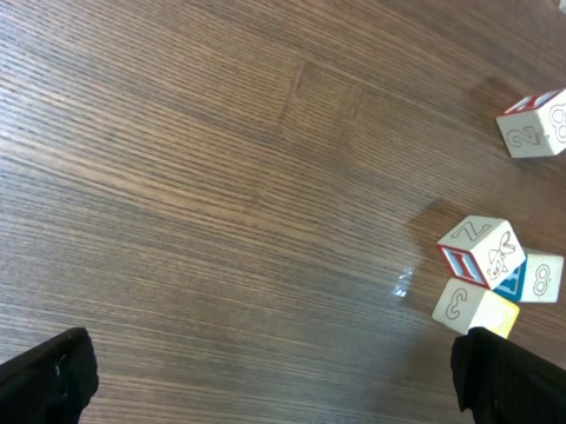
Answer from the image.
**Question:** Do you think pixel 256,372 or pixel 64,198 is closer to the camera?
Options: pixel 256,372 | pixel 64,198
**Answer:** pixel 64,198

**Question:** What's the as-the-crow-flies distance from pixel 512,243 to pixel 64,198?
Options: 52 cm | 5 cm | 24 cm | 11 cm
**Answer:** 24 cm

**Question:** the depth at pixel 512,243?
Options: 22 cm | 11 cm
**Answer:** 22 cm

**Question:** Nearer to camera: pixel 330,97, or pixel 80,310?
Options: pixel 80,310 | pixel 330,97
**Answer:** pixel 80,310

